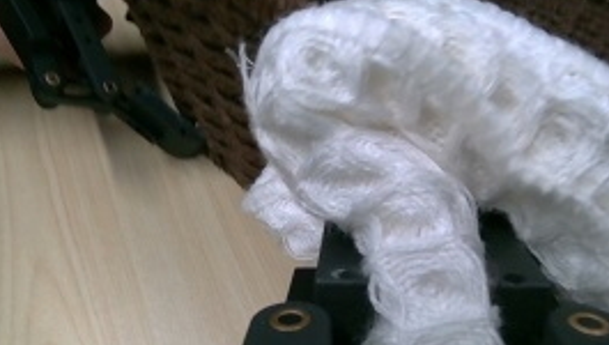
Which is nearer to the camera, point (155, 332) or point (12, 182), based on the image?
point (155, 332)

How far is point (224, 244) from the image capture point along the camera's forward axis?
0.743 feet

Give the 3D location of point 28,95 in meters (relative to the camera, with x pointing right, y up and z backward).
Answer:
(-0.163, 0.045, -0.321)

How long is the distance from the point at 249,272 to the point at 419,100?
0.150m

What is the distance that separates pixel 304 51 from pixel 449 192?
34 millimetres

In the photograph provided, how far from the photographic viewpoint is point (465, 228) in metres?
0.078

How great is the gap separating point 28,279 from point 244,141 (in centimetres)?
11.4

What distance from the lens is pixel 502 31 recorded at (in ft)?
0.269

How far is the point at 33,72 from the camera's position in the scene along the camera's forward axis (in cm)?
22.9

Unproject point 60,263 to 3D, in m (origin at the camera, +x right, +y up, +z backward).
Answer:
(-0.107, -0.041, -0.232)

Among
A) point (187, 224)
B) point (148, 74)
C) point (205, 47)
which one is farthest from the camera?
point (148, 74)

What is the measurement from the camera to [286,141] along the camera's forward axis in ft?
0.299

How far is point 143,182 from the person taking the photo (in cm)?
26.0

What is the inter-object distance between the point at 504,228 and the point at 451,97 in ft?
0.085

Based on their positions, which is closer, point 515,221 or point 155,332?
point 515,221

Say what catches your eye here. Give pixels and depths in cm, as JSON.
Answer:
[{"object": "cloth", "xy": [472, 146], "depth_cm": 8.2}]

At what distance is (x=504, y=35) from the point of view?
0.082 m

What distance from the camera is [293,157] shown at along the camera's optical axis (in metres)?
0.092
